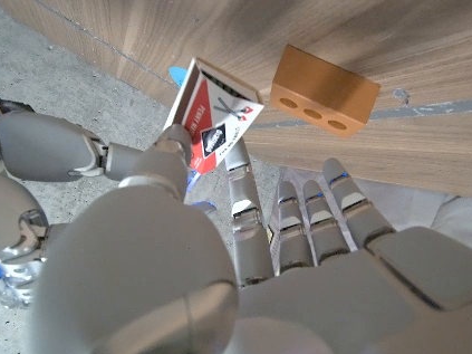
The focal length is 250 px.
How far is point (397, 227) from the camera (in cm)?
49.6
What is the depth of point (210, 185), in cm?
83.5
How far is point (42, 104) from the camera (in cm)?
60.2
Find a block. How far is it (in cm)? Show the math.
Pixel: (323, 94)
Edge pixels: (275, 73), (369, 114)
Apparent size = √((369 - 275)² + (114 - 73)²) = 103 px
Actual size ≈ 10.0 cm
Depth = focal length · actual size / apparent size = 250 · 10.0 / 103 = 24.3 cm
